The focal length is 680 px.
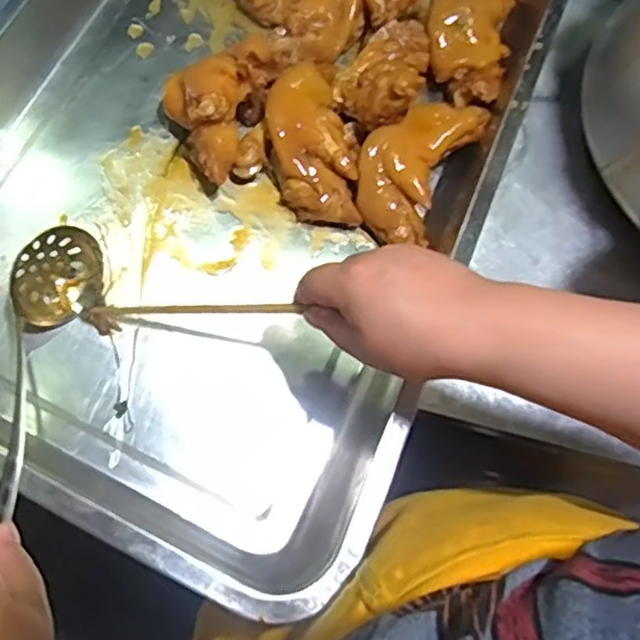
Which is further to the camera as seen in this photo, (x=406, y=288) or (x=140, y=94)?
(x=140, y=94)

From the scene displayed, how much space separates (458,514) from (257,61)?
0.33m

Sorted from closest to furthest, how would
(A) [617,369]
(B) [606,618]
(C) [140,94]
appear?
(B) [606,618] → (A) [617,369] → (C) [140,94]

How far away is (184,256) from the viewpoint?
51.1cm

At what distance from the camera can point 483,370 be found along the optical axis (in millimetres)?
350

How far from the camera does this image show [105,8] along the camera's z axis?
0.56 metres

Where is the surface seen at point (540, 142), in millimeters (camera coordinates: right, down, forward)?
(178, -152, 595)

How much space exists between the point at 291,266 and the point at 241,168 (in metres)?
0.09

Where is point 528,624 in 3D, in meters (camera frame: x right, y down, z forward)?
(0.065, 0.099, 0.256)

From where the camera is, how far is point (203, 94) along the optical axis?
0.49 m

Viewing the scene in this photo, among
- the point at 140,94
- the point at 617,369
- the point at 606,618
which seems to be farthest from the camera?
the point at 140,94

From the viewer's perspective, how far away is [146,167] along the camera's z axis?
1.710 feet

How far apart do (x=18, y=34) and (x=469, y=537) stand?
48.5 centimetres

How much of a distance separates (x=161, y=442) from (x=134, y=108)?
10.63 inches

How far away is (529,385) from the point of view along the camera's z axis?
34.7cm

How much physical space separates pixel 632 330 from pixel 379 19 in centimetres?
35.0

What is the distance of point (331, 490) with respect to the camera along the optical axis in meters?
0.46

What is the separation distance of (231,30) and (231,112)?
0.400 ft

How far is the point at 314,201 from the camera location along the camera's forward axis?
0.52 metres

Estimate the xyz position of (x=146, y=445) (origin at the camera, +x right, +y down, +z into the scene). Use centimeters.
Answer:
(-12.2, 8.5, 46.7)

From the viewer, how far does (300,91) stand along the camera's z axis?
52.4 cm

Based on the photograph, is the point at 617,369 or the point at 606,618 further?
the point at 617,369
